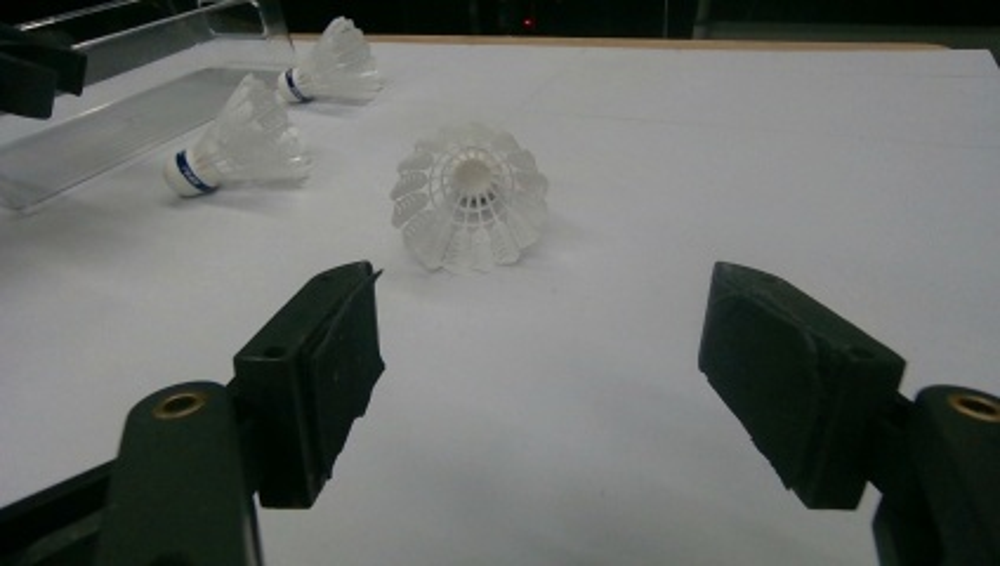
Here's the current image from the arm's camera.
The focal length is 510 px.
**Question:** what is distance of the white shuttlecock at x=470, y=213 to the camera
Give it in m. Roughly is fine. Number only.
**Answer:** 0.22

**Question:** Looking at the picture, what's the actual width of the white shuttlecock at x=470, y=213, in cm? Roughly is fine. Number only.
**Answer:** 6

